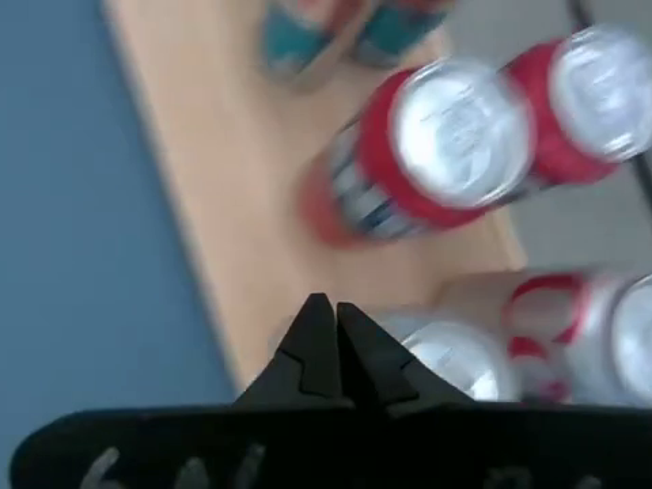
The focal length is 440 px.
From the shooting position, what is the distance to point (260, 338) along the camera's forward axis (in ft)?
0.797

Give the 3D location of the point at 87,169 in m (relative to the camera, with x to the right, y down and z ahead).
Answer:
(-0.150, -0.048, 0.267)

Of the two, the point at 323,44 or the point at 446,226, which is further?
the point at 323,44

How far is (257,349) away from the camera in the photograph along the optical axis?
242 millimetres

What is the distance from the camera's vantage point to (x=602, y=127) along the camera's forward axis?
0.168 meters

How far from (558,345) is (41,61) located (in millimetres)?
326

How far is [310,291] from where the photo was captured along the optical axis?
25.5 centimetres

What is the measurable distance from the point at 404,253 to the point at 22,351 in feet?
0.774

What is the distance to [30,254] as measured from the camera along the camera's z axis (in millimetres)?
252

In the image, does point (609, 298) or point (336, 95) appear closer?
point (609, 298)

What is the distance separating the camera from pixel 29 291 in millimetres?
250

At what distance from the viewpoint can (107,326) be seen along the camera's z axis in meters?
0.262

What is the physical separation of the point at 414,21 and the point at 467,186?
5.34 inches

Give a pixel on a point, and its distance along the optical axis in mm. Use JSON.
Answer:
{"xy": [336, 356], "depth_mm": 76}

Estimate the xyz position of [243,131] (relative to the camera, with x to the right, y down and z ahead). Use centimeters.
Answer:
(-4.8, -6.6, 25.5)

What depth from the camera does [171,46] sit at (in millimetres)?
248

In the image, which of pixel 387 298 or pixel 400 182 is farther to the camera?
pixel 387 298

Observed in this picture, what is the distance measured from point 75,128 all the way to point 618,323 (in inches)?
11.96
